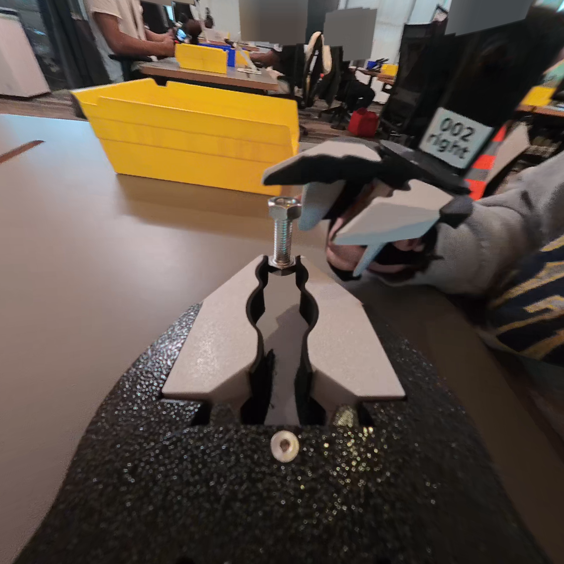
Behind the point at [24, 103], at a greater camera distance, sits the point at [226, 26], by 1.82 m.
The camera sees the point at [310, 445] at a depth of 0.05 m.
Measured point to point, the point at [366, 389] and the point at [310, 445] are 0.02 m apart.
Seen from the camera, the point at [176, 48] lies at a depth of 1.32 m.
In camera coordinates, the point at [366, 389] has a depth of 0.06 m.
Between the point at [367, 93] and the point at [546, 87], the nearer to the camera turns out to be the point at [546, 87].
